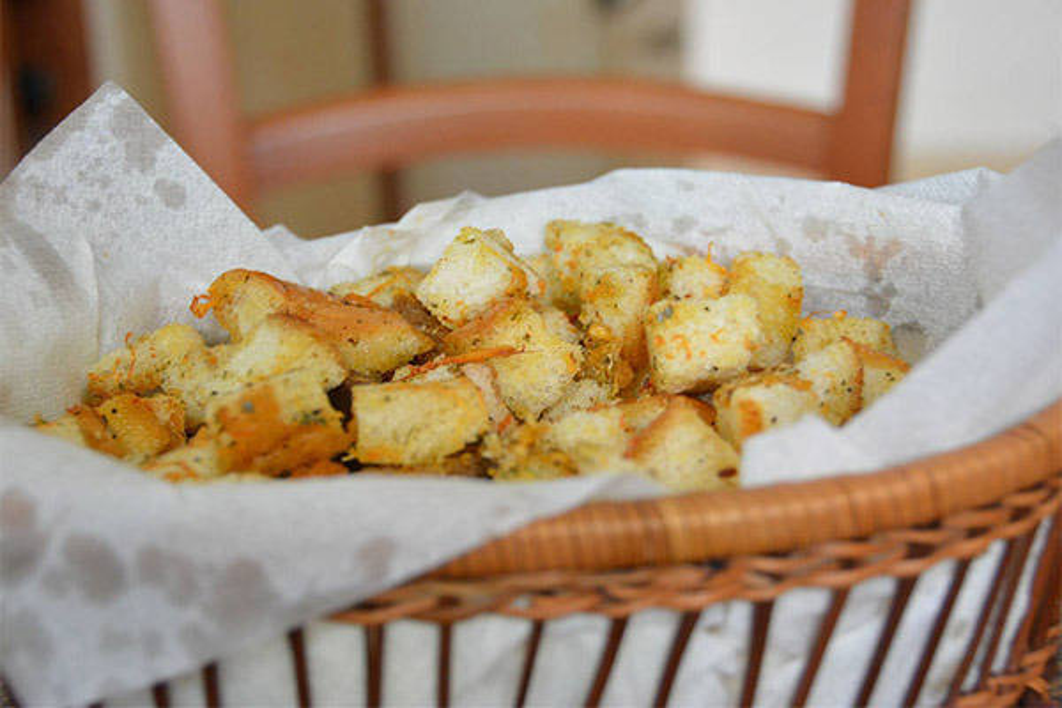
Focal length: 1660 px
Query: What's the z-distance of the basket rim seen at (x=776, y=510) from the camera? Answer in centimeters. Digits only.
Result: 25.7
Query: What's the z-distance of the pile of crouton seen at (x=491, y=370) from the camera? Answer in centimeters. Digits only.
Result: 33.3
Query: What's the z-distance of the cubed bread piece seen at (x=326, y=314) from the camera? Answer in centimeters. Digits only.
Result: 34.4
